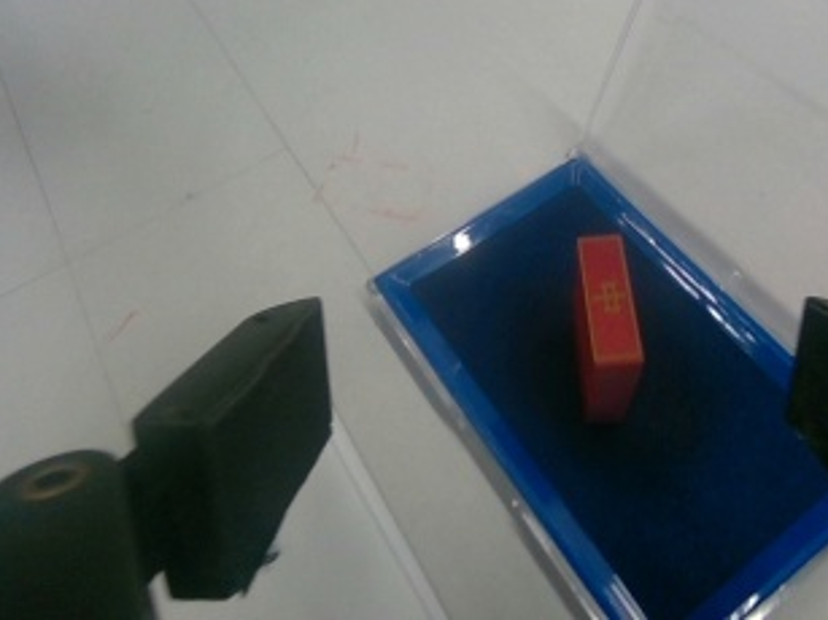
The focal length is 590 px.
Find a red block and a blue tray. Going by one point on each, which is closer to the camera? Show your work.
Red block: at (613, 359), depth ≈ 12.3 cm
Blue tray: at (686, 505), depth ≈ 14.6 cm
Comparison: 12.3 < 14.6
Closer to the camera: red block
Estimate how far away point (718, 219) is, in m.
0.205
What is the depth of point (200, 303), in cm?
20.4
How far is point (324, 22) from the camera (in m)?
0.273
